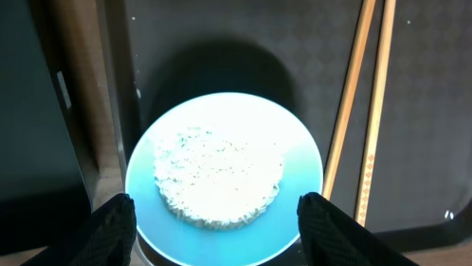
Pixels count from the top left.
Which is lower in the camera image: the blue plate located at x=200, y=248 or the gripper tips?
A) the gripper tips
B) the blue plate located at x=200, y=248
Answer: B
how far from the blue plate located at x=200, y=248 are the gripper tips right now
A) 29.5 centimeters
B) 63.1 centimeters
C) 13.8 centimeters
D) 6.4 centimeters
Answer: C
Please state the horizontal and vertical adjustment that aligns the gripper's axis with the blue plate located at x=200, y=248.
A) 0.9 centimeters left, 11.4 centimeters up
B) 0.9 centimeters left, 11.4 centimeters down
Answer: B
